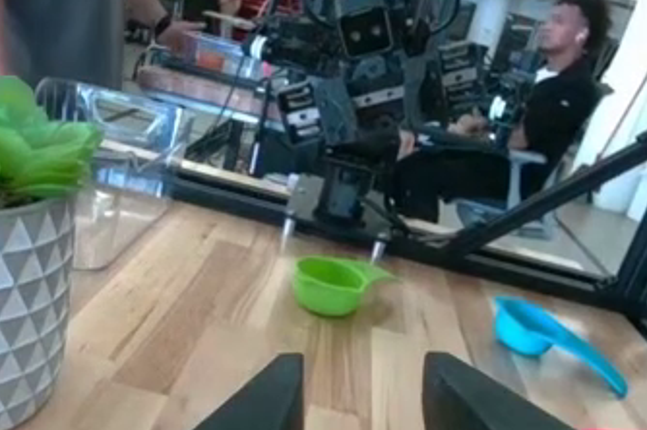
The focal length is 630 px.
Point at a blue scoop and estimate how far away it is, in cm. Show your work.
Location: (531, 330)
Opposite edges: (499, 315), (624, 377)
Apparent span = sqrt((624 - 499)**2 + (377 - 315)**2) = 140 px
Real span ~ 12.3 cm
Depth = focal length * real span / apparent span = 630 * 12.3 / 140 = 55.4 cm
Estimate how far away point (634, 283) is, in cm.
73.5
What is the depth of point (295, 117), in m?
0.582
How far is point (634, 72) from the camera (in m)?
3.786
